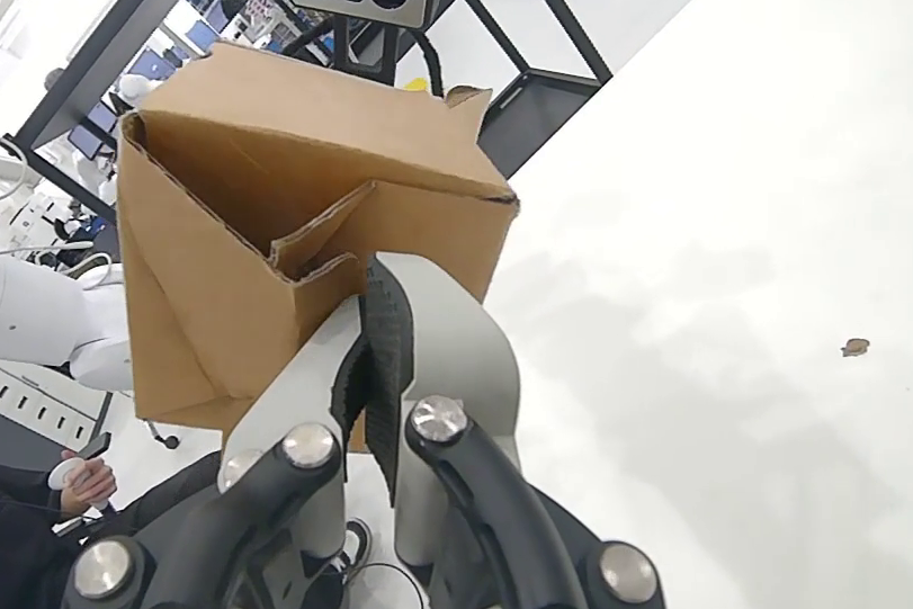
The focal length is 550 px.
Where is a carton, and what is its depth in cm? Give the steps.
Location: (265, 173)
Opposite edges: (122, 248), (516, 211)
Size in the image = √((516 − 122)² + (248 − 211)²) = 396 px
True size ≈ 9.2 cm
Distance from the camera = focal length × true size ÷ size in the image = 550 × 9.2 ÷ 396 = 12.8 cm
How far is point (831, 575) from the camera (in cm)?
24.5
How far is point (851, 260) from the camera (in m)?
0.318
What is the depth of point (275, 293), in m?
0.120
